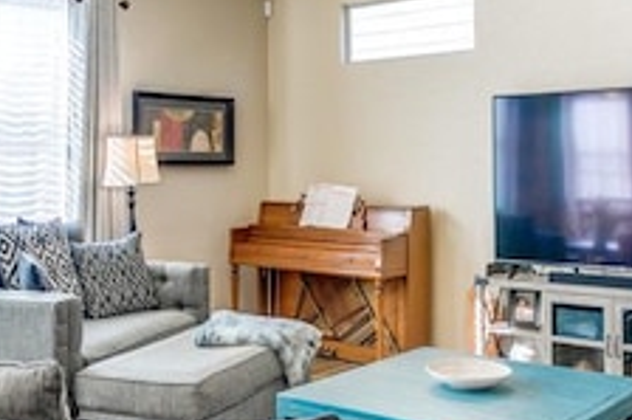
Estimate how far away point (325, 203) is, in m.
5.586
